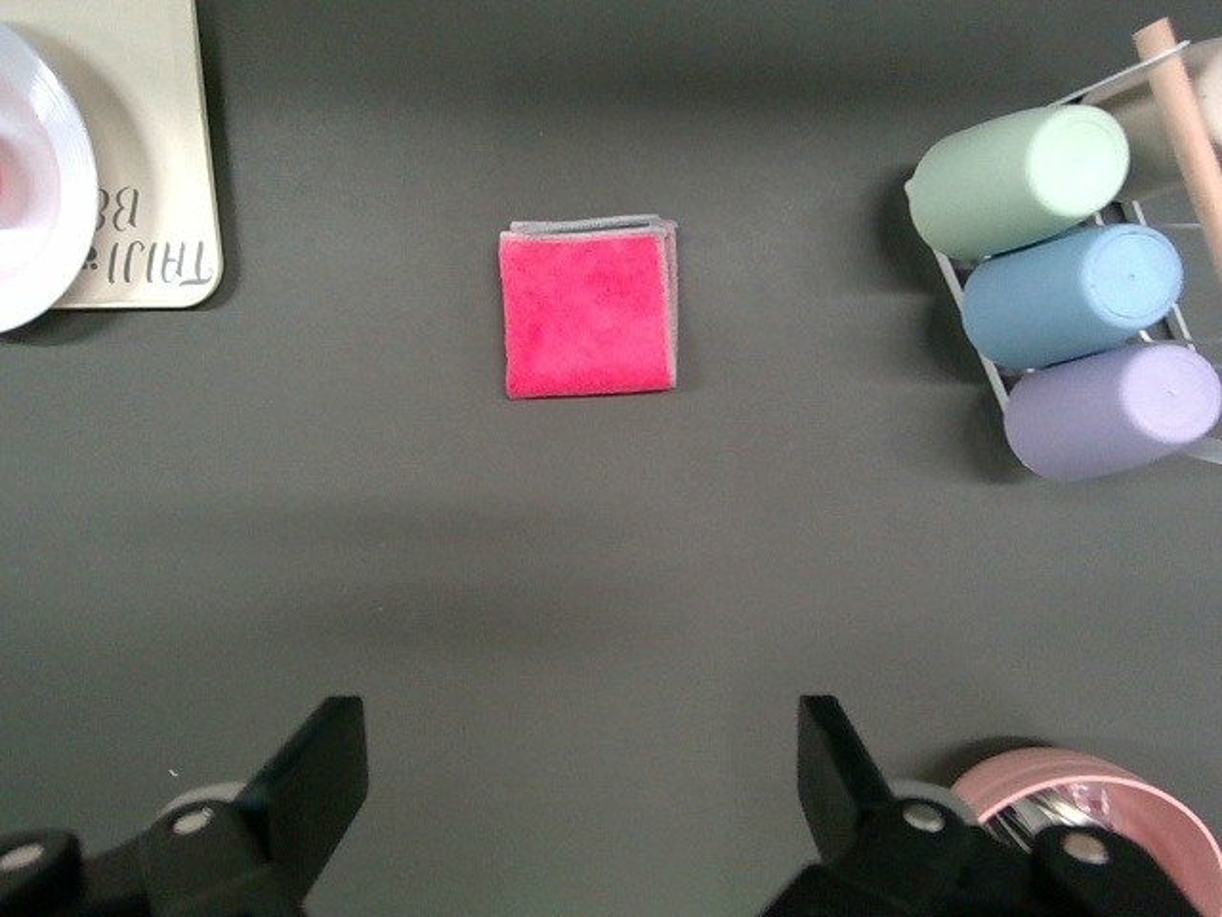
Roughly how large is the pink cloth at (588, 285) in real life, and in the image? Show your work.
Physical span ≈ 12.1 cm
Endpoints: (586, 221), (594, 395)
Apparent span = sqrt((594 - 586)^2 + (395 - 221)^2) = 174 px
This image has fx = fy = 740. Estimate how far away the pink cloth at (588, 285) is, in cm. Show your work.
Depth = focal length * physical span / apparent span = 740 * 12.1 / 174 = 51.5 cm
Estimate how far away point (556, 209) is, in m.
0.52
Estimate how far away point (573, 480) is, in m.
0.55
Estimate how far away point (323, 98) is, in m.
0.51
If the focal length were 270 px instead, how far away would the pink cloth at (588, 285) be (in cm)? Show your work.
Depth = focal length * physical span / apparent span = 270 * 12.1 / 174 = 18.8 cm
